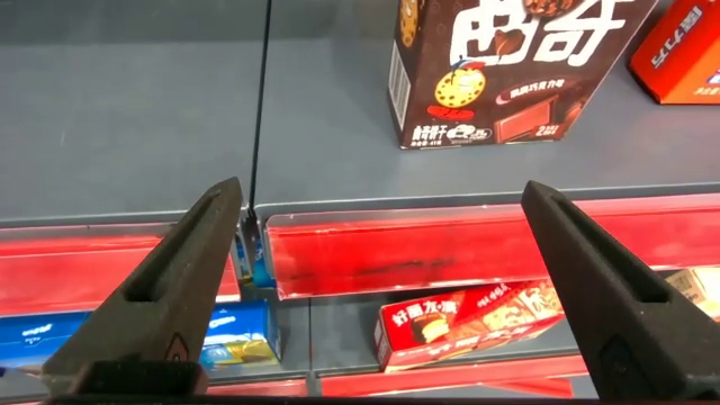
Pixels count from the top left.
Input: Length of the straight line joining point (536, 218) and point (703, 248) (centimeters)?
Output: Around 14.2 cm
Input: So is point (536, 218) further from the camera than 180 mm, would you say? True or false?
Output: False
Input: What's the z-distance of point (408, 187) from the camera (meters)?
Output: Around 0.177 m
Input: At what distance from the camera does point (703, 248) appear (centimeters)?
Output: Around 18.7 cm
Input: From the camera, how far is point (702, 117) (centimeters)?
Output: Around 21.0 cm
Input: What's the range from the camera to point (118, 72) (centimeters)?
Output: Around 21.6 cm
